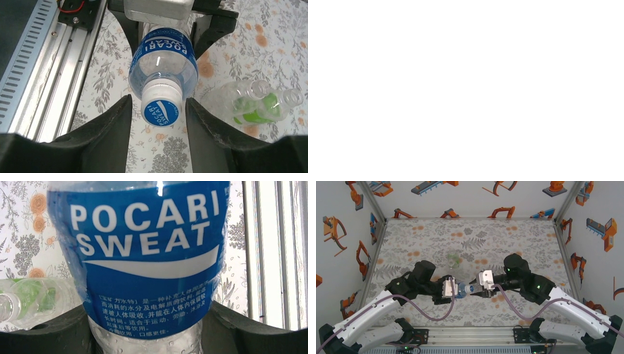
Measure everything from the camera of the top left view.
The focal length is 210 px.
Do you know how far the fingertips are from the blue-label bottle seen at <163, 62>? 0.035 m
